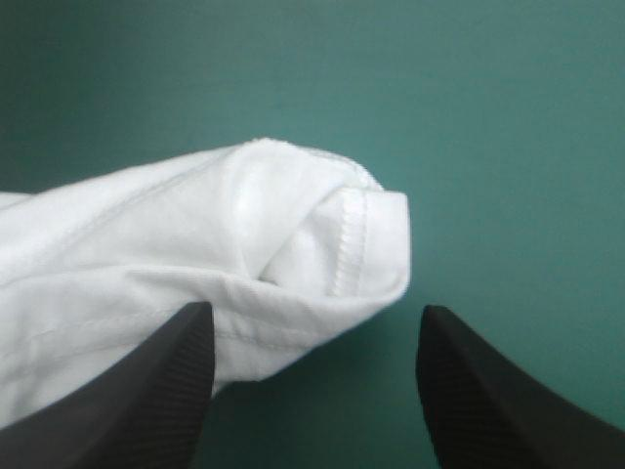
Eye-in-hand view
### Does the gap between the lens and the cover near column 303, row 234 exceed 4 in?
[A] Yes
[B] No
[A]

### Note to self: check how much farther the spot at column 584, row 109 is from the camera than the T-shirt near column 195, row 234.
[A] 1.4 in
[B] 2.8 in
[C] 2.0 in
[A]

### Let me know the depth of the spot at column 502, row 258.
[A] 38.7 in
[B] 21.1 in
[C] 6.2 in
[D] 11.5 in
[C]

